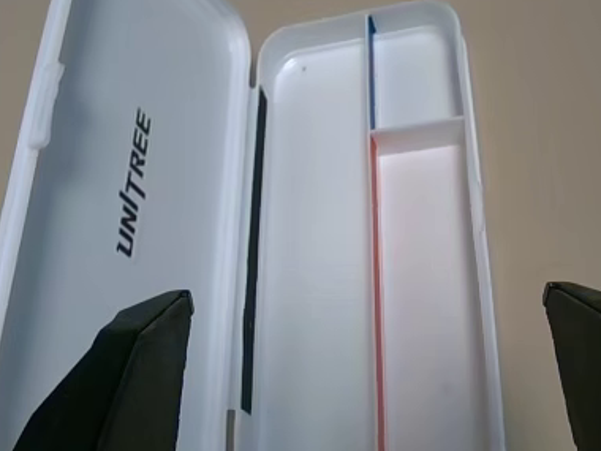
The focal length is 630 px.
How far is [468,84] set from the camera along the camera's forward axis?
10.04 inches

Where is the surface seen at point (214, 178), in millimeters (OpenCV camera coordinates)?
(-33, -18, 243)

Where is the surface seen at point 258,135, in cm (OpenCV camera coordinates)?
(-1.7, -3.7, 26.6)

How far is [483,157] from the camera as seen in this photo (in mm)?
241

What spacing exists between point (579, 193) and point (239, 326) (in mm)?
131

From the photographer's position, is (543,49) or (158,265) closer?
(158,265)

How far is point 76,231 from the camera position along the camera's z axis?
0.591ft

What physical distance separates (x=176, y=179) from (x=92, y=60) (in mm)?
47

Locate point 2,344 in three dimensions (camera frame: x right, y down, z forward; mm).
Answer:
(-71, 28, 148)

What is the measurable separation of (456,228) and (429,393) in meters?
0.061

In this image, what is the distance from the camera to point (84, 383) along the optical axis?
8.9cm

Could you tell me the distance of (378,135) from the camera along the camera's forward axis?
24.9 centimetres

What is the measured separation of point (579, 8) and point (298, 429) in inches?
7.99

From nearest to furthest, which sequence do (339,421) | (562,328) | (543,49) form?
(562,328) → (339,421) → (543,49)

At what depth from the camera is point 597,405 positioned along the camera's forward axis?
97mm

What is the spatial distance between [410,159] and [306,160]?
0.139ft

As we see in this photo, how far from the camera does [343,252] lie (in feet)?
0.767

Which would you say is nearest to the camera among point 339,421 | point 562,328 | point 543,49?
point 562,328

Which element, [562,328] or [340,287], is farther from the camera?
[340,287]

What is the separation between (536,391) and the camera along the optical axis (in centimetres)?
19.4

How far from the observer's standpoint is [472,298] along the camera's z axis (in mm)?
212

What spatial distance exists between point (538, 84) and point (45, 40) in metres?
0.178

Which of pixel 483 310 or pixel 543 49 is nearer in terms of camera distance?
pixel 483 310
